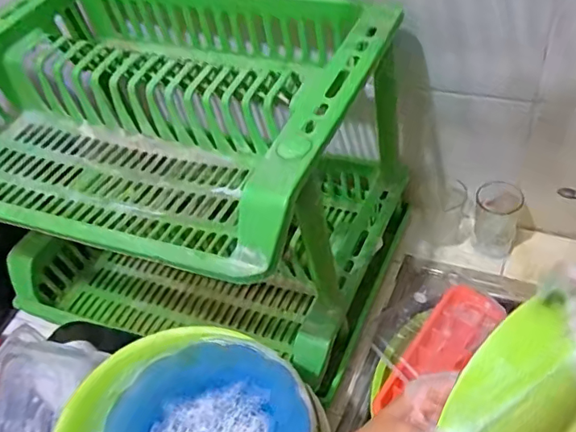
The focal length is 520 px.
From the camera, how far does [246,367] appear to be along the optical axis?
512 millimetres

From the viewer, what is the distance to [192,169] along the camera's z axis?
613 mm

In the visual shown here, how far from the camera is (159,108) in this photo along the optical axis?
65.7cm

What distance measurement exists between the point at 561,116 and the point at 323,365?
42.1 cm

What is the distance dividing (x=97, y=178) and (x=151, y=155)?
0.064 metres

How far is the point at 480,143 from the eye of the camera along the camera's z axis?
703 millimetres

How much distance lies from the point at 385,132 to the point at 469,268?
0.231m

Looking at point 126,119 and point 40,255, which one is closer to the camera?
point 126,119

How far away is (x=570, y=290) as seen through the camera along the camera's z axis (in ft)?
1.060

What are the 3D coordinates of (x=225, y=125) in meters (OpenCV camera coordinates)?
(-0.065, -0.097, 0.615)

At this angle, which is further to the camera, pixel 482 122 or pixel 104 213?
pixel 482 122

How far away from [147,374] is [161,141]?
28.3 centimetres

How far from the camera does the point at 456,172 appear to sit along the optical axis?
2.435 feet

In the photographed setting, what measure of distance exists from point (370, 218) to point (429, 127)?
15.8 cm

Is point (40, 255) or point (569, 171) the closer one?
point (569, 171)

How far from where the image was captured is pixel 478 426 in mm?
321

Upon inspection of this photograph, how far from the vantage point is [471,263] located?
2.417ft

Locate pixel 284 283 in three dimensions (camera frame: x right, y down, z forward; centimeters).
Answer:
(-0.1, 10.2, 77.8)

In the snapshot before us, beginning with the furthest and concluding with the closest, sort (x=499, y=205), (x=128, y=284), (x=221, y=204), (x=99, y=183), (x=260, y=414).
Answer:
1. (x=128, y=284)
2. (x=499, y=205)
3. (x=99, y=183)
4. (x=221, y=204)
5. (x=260, y=414)

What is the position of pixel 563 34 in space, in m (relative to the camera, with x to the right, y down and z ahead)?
(0.305, -0.200, 0.561)

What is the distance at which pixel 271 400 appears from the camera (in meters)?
0.494

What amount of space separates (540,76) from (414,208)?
0.853 feet

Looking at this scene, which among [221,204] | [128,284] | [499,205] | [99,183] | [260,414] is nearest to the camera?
[260,414]
